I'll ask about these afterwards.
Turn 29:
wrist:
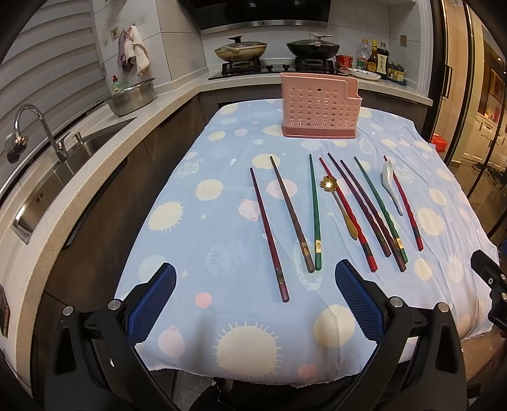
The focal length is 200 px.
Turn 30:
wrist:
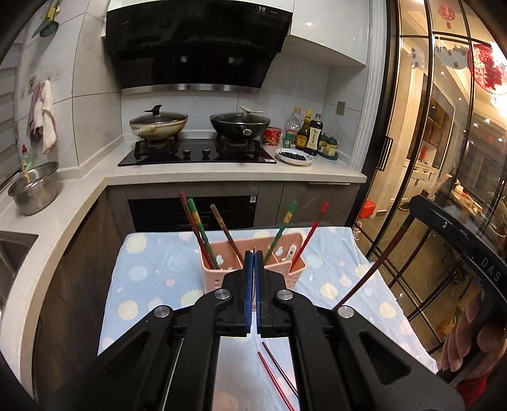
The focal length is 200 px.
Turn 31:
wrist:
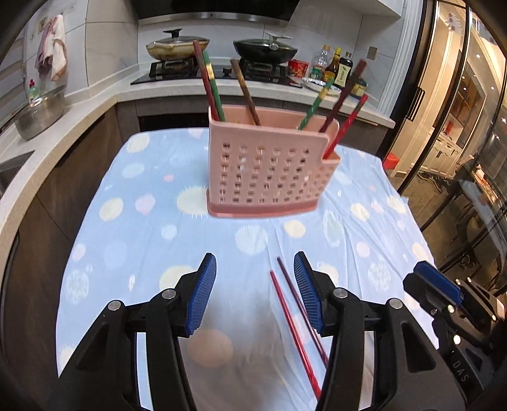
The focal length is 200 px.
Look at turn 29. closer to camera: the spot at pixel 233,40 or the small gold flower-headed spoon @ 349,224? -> The small gold flower-headed spoon @ 349,224
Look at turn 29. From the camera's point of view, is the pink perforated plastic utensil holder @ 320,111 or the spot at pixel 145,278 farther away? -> The pink perforated plastic utensil holder @ 320,111
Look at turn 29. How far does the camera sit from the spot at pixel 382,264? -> ~20.0 cm
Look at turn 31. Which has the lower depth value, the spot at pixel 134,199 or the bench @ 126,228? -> The bench @ 126,228
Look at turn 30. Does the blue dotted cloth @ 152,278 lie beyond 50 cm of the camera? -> Nope
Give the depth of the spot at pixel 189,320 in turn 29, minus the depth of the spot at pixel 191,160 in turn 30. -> -64.9 cm
